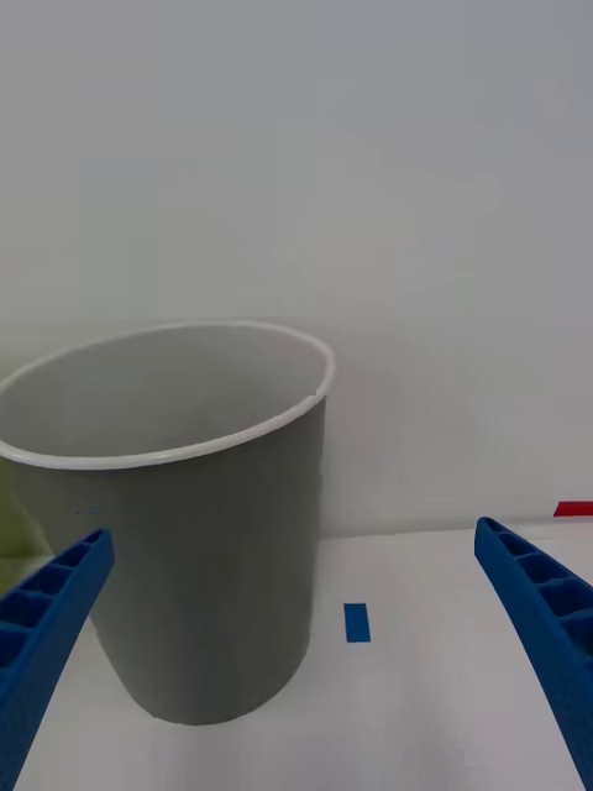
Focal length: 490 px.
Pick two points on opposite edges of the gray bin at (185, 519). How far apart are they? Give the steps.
Real size ≈ 28.1 cm
Edges: (168, 326), (168, 721)
Apparent size = 721 − 326 = 395 px
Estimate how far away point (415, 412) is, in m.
0.439
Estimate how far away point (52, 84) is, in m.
0.314
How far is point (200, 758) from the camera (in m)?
0.308
